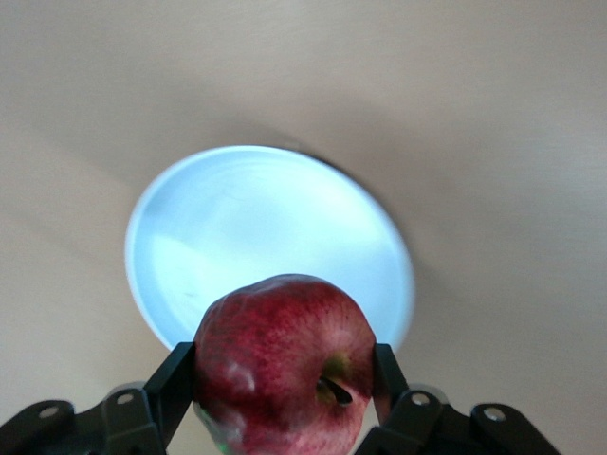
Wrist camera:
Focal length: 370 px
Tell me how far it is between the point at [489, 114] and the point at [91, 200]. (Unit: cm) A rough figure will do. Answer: 29 cm
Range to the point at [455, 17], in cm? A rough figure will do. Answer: 20 cm
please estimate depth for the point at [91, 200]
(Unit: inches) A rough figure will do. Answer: 11 in
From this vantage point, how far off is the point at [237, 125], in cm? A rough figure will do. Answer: 24 cm
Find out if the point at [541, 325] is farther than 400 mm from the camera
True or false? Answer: false
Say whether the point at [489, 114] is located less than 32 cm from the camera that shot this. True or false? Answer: true
